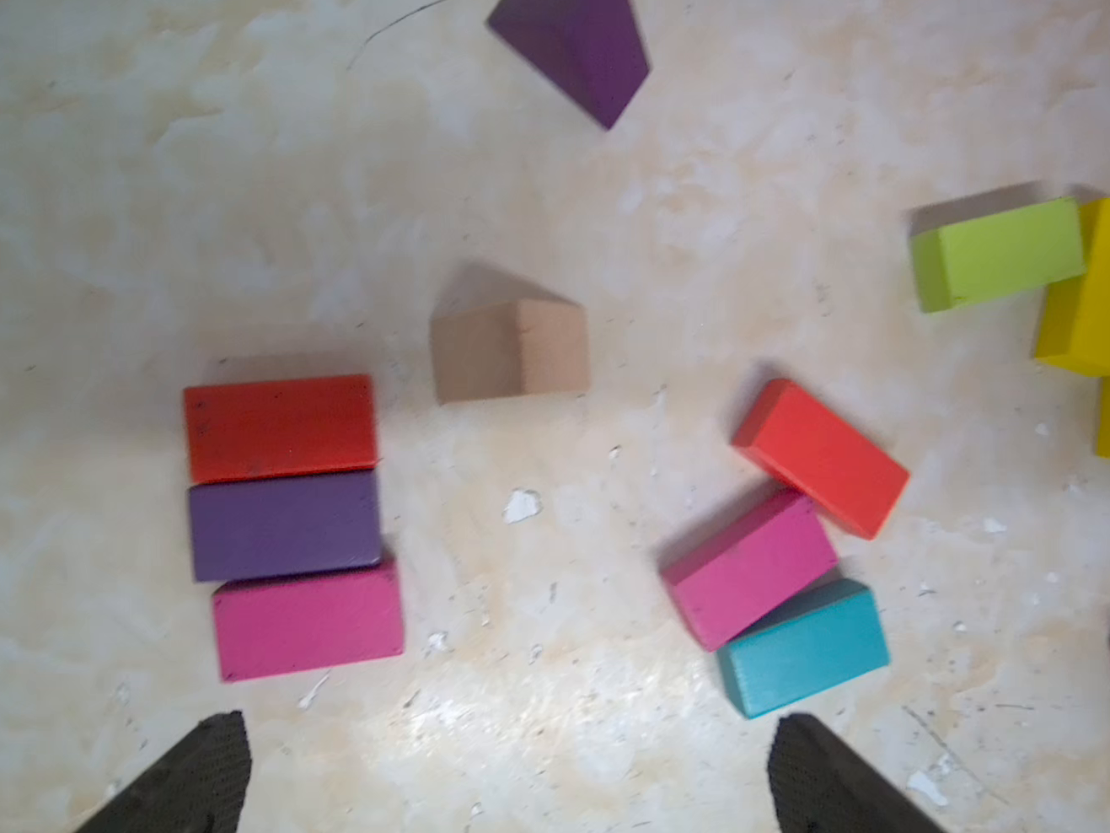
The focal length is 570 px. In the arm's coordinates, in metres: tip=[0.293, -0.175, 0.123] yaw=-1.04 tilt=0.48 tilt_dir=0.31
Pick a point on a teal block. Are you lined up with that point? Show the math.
Teal block: at (812, 646)
Going straight down, the gripper lands at: (466, 575)
Gap right in the image ~ 0.130 m
Gap up in the image ~ -0.026 m
Image right, in the arm's axes = (cos(yaw), sin(yaw)) = (cos(-1.04), sin(-1.04)) = (0.506, -0.862)
Image up, in the arm's axes = (-sin(yaw), cos(yaw)) = (0.862, 0.506)
Move = gap right * image right + gap up * image up = 0.130 * (0.506, -0.862) + (-0.026) * (0.862, 0.506) = (0.043, -0.125) m
New position = tip + move = (0.293, -0.175) + (0.043, -0.125) = (0.336, -0.300) m
Distance to move = sqrt(0.043**2 + (-0.125)**2) = 0.132 m
Lined up (within 0.02 m)? 0.132 >= 0.02, so no
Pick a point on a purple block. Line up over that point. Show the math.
Purple block: at (565, 17)
Going straight down, the gripper lands at: (466, 575)
Gap right in the image ~ 0.030 m
Gap up in the image ~ 0.173 m
Image right, in the arm's axes = (cos(yaw), sin(yaw)) = (cos(-1.04), sin(-1.04)) = (0.506, -0.862)
Image up, in the arm's axes = (-sin(yaw), cos(yaw)) = (0.862, 0.506)
Move = gap right * image right + gap up * image up = 0.030 * (0.506, -0.862) + 0.173 * (0.862, 0.506) = (0.164, 0.062) m
New position = tip + move = (0.293, -0.175) + (0.164, 0.062) = (0.457, -0.113) m
Distance to move = sqrt(0.164**2 + 0.062**2) = 0.175 m
Lined up already (within 0.02 m)? 0.175 >= 0.02, so no
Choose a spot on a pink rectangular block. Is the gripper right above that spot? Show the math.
Pink rectangular block: at (761, 561)
Going straight down, the gripper lands at: (466, 575)
Gap right in the image ~ 0.108 m
Gap up in the image ~ 0.005 m
Image right, in the arm's axes = (cos(yaw), sin(yaw)) = (cos(-1.04), sin(-1.04)) = (0.506, -0.862)
Image up, in the arm's axes = (-sin(yaw), cos(yaw)) = (0.862, 0.506)
Move = gap right * image right + gap up * image up = 0.108 * (0.506, -0.862) + 0.005 * (0.862, 0.506) = (0.059, -0.091) m
New position = tip + move = (0.293, -0.175) + (0.059, -0.091) = (0.352, -0.266) m
Distance to move = sqrt(0.059**2 + (-0.091)**2) = 0.108 m
Lined up (within 0.02 m)? 0.108 >= 0.02, so no
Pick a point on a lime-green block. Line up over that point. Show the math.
Lime-green block: at (997, 255)
Going straight down, the gripper lands at: (466, 575)
Gap right in the image ~ 0.203 m
Gap up in the image ~ 0.112 m
Image right, in the arm's axes = (cos(yaw), sin(yaw)) = (cos(-1.04), sin(-1.04)) = (0.506, -0.862)
Image up, in the arm's axes = (-sin(yaw), cos(yaw)) = (0.862, 0.506)
Move = gap right * image right + gap up * image up = 0.203 * (0.506, -0.862) + 0.112 * (0.862, 0.506) = (0.199, -0.118) m
New position = tip + move = (0.293, -0.175) + (0.199, -0.118) = (0.492, -0.293) m
Distance to move = sqrt(0.199**2 + (-0.118)**2) = 0.231 m
Lined up already (within 0.02 m)? 0.231 >= 0.02, so no
